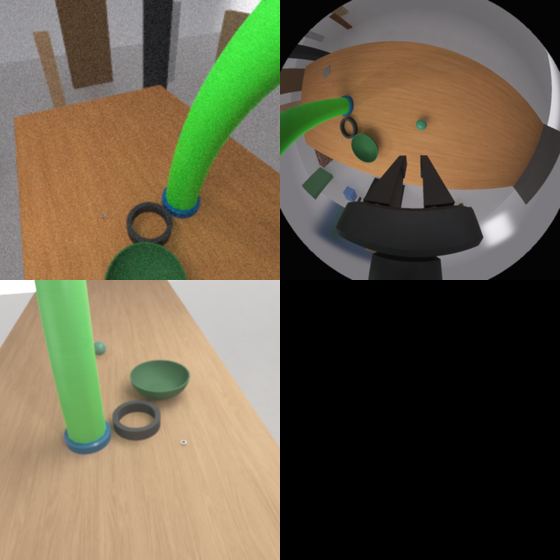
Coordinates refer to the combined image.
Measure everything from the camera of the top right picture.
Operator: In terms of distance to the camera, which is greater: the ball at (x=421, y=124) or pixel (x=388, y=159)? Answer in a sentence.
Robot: Of the ball at (x=421, y=124) and pixel (x=388, y=159), the more remote from the camera is pixel (x=388, y=159).
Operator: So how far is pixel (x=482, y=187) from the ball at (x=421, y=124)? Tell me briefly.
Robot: The distance from pixel (x=482, y=187) to the ball at (x=421, y=124) is 59.4cm.
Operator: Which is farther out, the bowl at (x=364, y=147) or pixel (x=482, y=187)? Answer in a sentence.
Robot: Checking the bowl at (x=364, y=147) against pixel (x=482, y=187), the farther from the camera turns out to be pixel (x=482, y=187).
